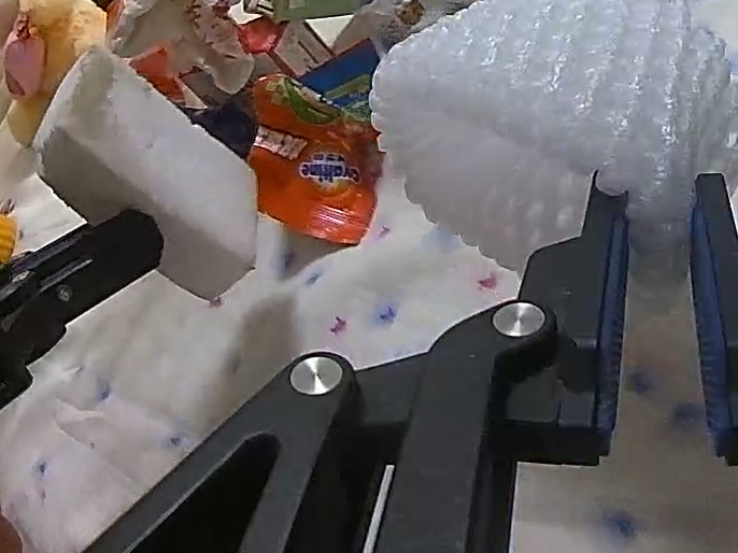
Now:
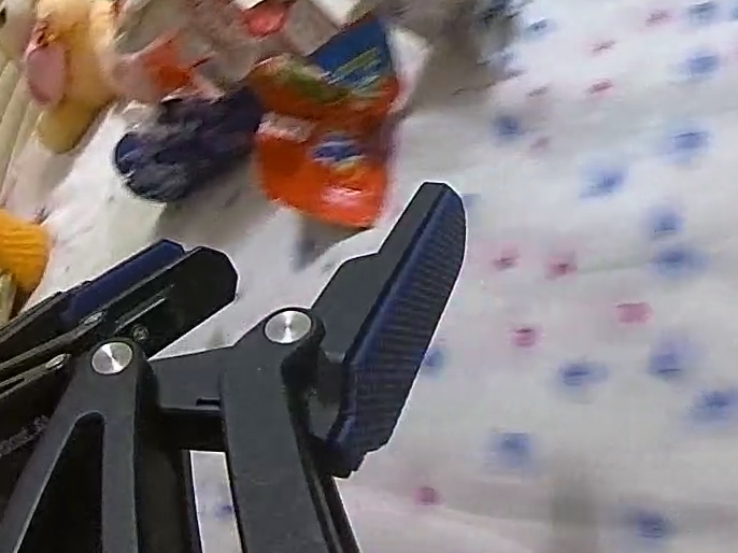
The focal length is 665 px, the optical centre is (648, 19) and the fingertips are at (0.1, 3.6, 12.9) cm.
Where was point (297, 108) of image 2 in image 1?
[289, 125]
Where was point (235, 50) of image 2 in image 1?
[229, 64]
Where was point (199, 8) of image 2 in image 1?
[197, 20]
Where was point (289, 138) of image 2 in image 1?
[280, 154]
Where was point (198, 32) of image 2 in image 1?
[194, 44]
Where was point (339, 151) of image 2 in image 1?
[328, 170]
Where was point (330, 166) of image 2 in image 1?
[318, 183]
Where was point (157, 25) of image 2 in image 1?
[154, 33]
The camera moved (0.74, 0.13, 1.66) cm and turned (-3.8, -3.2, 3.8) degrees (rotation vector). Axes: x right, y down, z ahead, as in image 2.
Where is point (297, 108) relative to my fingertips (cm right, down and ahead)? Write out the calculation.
Match in image 1: (289, 125)
Lens distortion: large, but it has little effect on this depth
With the camera's turn undone = (289, 125) rotated by (3.8, 3.2, -3.8) degrees = (345, 99)
Parallax in x = 345 - 297 = 48 px
Pixels from centre = 345 - 648 = -303 px
Depth = (focal length * move right - pixels from centre * move ahead) / parallax = (665 * 0.74 - (-303) * 1.66) / 48 = (492.1 - (-502.98)) / 48 = 995.08 / 48 = 20.7 cm
Right of the camera ~ -12.2 cm
Down from the camera ~ 3.1 cm
From the fingertips = (right, down, depth) - fingertips = (-12.2, 3.1, 20.7) - (0.1, 3.6, 12.9) = (-12.3, -0.5, 7.8) cm
Between the fingers? no
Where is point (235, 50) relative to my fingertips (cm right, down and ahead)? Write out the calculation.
Match in image 1: (229, 64)
Lens distortion: large, but it has little effect on this depth
With the camera's turn undone = (229, 64) rotated by (3.8, 3.2, -3.8) degrees = (283, 45)
Parallax in x = 283 - 235 = 48 px
Pixels from centre = 283 - 648 = -365 px
Depth = (focal length * move right - pixels from centre * move ahead) / parallax = (665 * 0.74 - (-365) * 1.66) / 48 = (492.1 - (-605.9)) / 48 = 1098 / 48 = 22.9 cm
Right of the camera ~ -16.6 cm
Down from the camera ~ 1.2 cm
From the fingertips = (right, down, depth) - fingertips = (-16.6, 1.2, 22.9) - (0.1, 3.6, 12.9) = (-16.7, -2.4, 10.0) cm
Between the fingers? no
